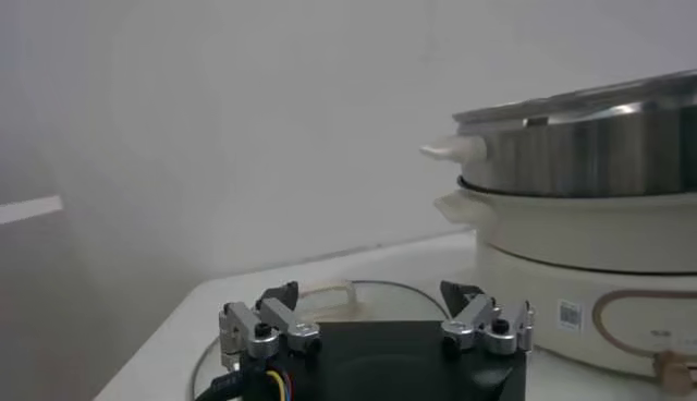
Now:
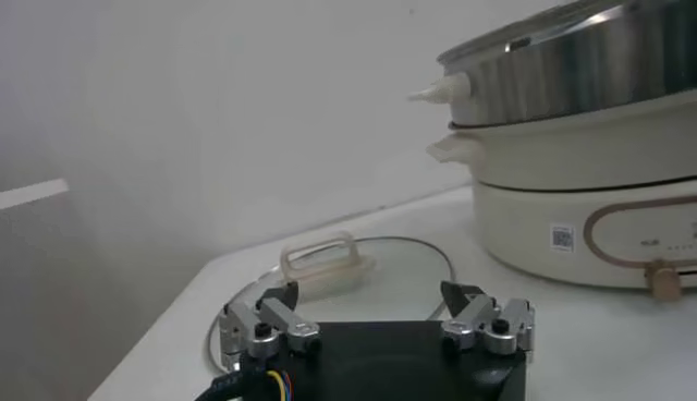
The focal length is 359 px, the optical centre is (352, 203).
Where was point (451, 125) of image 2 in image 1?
[460, 181]
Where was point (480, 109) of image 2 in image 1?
[493, 174]
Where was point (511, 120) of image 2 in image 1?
[524, 192]
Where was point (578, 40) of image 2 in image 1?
[594, 129]
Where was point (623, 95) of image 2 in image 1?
[637, 186]
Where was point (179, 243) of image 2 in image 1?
[169, 266]
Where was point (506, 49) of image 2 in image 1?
[524, 124]
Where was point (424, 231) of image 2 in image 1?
[422, 279]
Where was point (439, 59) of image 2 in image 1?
[455, 116]
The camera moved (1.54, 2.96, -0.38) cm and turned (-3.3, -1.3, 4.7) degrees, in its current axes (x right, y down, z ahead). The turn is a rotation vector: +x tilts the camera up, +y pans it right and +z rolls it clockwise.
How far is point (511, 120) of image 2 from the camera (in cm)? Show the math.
Same point in image 1: (524, 192)
Lens distortion: small
Corrected for the turn = (524, 192) rotated by (3.3, 1.3, -4.7) degrees = (533, 156)
Parallax in y = 156 − 120 = 36 px
Pixels from centre = 156 − 203 = -47 px
Depth = (focal length × move down − pixels from centre × move ahead) / parallax = (359 × 2.96 − (-47) × (-0.38)) / 36 = (1062.64 − 17.86) / 36 = 1044.78 / 36 = 29.0 cm
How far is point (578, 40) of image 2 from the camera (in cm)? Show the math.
Same point in image 1: (594, 129)
Lens distortion: small
Corrected for the turn = (594, 129) rotated by (3.3, 1.3, -4.7) degrees = (602, 85)
Parallax in y = 85 − 40 = 45 px
Pixels from centre = 85 − 203 = -118 px
Depth = (focal length × move down − pixels from centre × move ahead) / parallax = (359 × 2.96 − (-118) × (-0.38)) / 45 = (1062.64 − 44.84) / 45 = 1017.8 / 45 = 22.6 cm
